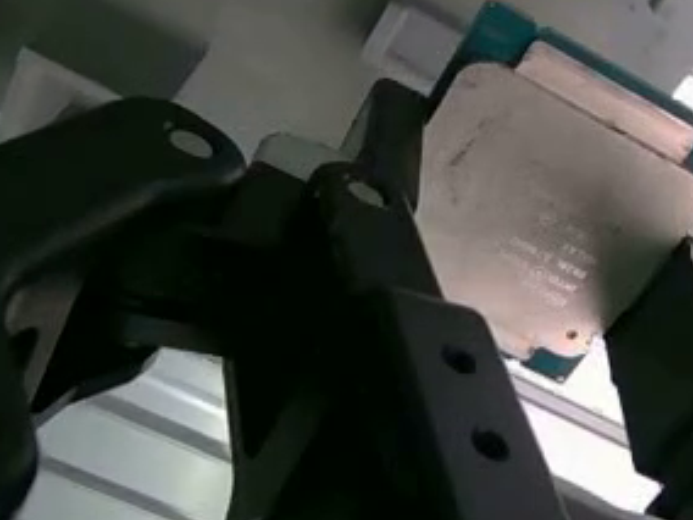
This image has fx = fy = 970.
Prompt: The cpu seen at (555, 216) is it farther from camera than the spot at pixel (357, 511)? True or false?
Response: True

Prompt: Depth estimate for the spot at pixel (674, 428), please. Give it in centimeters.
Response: Roughly 12.9 cm.

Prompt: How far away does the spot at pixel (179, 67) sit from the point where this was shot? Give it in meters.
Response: It's roughly 0.256 m from the lens.

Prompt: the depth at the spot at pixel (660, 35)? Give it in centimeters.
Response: It's 23.3 cm away.

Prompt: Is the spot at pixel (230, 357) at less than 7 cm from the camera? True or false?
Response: False

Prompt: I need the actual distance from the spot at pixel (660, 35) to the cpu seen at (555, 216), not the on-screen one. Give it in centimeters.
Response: approx 11.1 cm

